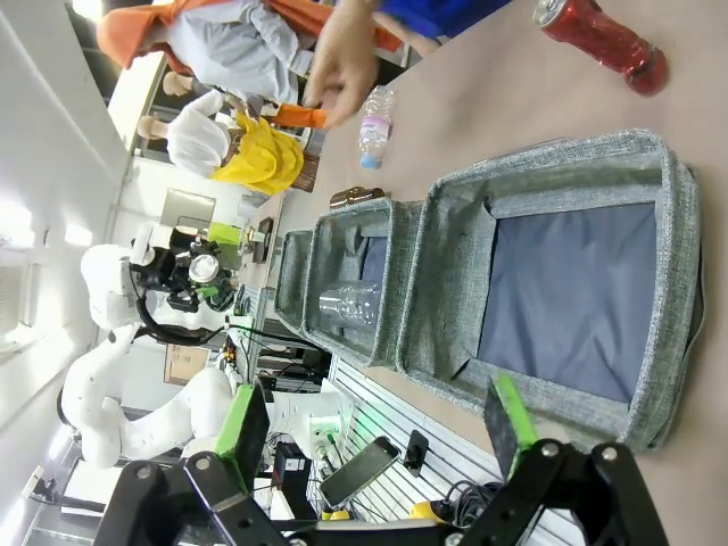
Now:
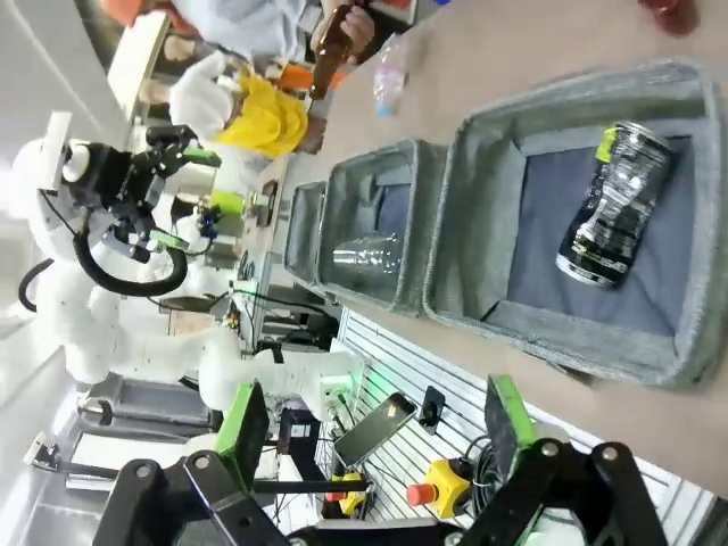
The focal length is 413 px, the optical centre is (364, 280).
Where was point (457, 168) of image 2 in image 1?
[429, 232]
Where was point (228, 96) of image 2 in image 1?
[224, 133]
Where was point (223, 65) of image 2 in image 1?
[220, 102]
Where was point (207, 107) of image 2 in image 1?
[204, 144]
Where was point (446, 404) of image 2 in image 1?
[429, 448]
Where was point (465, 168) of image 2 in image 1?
[437, 232]
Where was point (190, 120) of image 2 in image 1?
[187, 156]
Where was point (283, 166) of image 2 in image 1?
[279, 204]
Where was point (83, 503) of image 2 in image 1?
[78, 528]
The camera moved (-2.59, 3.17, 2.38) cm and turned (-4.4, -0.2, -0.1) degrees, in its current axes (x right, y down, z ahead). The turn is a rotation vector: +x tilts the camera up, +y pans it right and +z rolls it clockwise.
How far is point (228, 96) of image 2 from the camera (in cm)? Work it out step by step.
Match in image 1: (224, 133)
Lens distortion: too large to triangulate
Depth: about 222.5 cm
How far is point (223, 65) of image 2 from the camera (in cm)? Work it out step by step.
Match in image 1: (220, 102)
Lens distortion: too large to triangulate
Depth: about 222.1 cm
